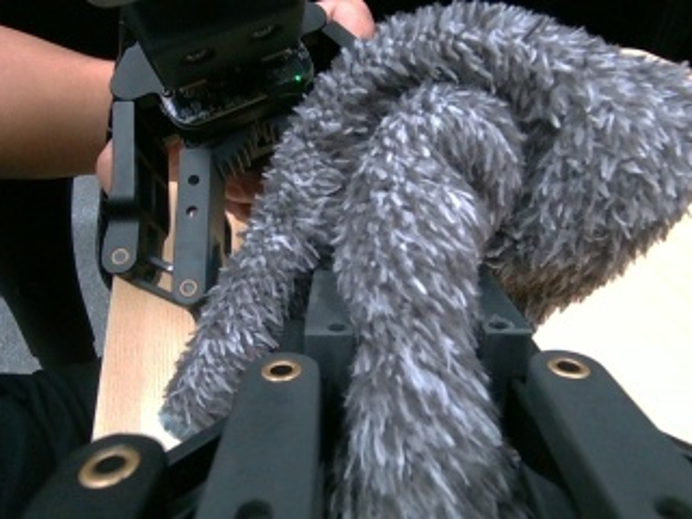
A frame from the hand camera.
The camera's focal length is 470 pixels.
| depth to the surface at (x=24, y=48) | 26.4 cm |
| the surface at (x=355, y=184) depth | 8.2 cm |
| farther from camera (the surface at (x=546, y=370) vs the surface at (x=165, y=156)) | the surface at (x=165, y=156) |
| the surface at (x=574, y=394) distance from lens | 6.3 cm |
